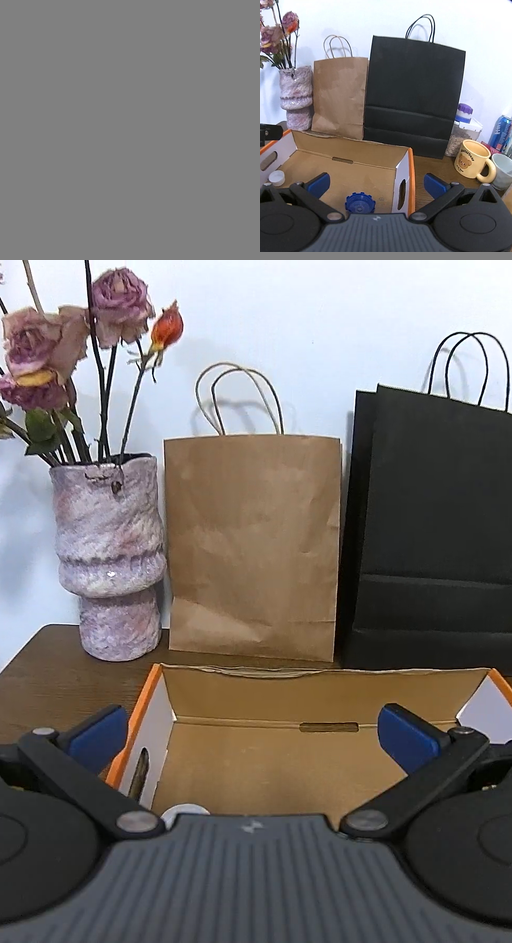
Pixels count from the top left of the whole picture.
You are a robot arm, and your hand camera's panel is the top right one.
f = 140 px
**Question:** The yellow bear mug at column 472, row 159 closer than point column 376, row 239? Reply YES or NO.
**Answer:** NO

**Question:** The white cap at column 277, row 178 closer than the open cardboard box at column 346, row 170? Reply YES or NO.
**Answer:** YES

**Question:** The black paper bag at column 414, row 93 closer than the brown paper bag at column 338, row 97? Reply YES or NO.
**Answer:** YES

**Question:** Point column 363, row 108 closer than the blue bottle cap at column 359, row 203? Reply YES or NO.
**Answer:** NO

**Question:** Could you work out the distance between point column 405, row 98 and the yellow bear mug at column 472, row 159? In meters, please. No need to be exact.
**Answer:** 0.24 m

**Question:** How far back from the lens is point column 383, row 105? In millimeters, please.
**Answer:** Somewhere near 388 mm.

